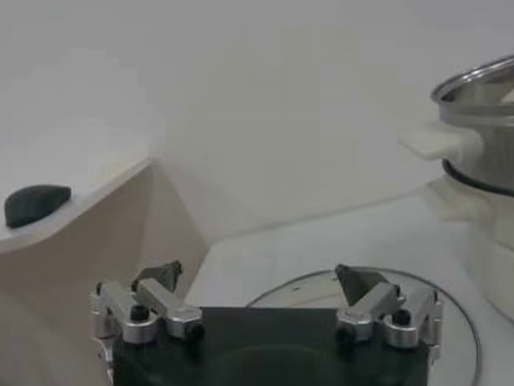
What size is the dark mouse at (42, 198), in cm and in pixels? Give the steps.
Actual size ≈ 9.1 cm
Edges: (5, 214), (70, 188)
Apparent size = √((70 - 5)² + (214 - 188)²) = 70 px
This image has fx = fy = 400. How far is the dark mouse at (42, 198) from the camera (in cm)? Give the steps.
Distance from the camera = focal length · actual size / apparent size = 400 · 9.1 / 70 = 52.0 cm
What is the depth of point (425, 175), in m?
0.692
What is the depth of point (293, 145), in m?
0.722
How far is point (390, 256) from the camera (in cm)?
55.6
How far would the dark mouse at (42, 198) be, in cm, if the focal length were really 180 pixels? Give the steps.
Distance from the camera = focal length · actual size / apparent size = 180 · 9.1 / 70 = 23.4 cm
